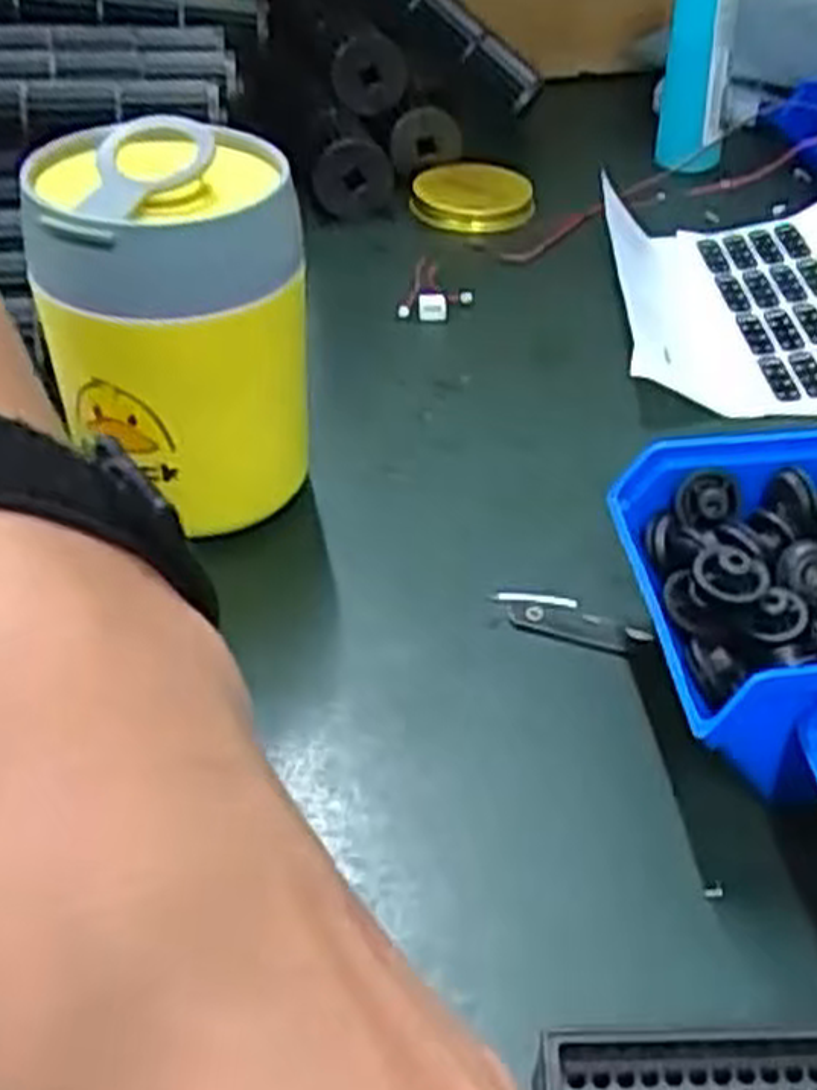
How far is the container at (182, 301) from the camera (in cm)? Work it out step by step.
Edges: (148, 117), (198, 538)
Actual size ≈ 15.2 cm
Apparent size = √((198 - 148)² + (538 - 117)²) = 424 px
Focal length ≈ 1210 px
Depth = focal length × actual size / apparent size = 1210 × 15.2 / 424 = 43.4 cm
